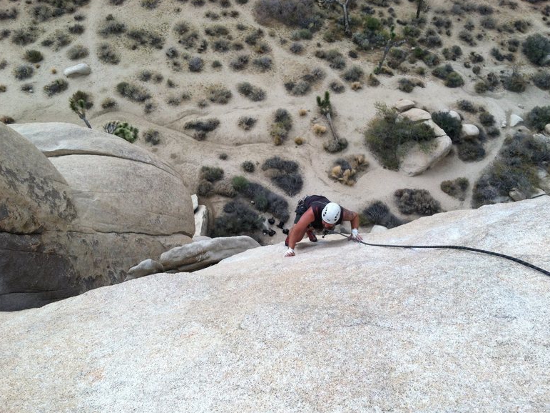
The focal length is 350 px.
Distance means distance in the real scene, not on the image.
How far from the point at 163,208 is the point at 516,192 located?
69.2 feet

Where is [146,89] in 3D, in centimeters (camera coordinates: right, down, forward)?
(-1003, -911, 2726)

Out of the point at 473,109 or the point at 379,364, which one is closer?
the point at 379,364

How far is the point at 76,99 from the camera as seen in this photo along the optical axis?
80.9 ft

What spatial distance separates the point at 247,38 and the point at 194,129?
10789 mm

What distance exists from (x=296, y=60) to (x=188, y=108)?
1019 cm

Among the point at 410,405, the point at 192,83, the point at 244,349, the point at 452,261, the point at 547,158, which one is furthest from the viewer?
the point at 192,83

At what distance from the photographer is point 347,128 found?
86.3 feet

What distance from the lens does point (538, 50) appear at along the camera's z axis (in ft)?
103

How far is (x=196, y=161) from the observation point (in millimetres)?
24032

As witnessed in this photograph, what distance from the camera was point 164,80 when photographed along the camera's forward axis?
27.8 meters

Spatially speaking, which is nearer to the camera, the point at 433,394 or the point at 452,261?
the point at 433,394

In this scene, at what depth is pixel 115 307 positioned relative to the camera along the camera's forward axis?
6.13m

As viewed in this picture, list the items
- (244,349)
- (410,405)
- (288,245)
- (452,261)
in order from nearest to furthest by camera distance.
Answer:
(410,405) → (244,349) → (452,261) → (288,245)

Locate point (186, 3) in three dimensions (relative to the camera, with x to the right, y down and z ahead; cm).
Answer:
(-808, -1844, 3193)

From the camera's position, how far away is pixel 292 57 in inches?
1174

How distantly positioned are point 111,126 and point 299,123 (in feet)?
43.3

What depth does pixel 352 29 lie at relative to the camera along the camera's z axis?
32.8 meters

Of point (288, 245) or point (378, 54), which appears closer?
point (288, 245)

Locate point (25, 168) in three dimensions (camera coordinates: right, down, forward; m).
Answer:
(-6.13, -0.94, 8.53)

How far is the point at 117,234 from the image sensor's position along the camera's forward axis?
1081cm

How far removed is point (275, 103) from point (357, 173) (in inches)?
336

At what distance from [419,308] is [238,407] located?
2636 millimetres
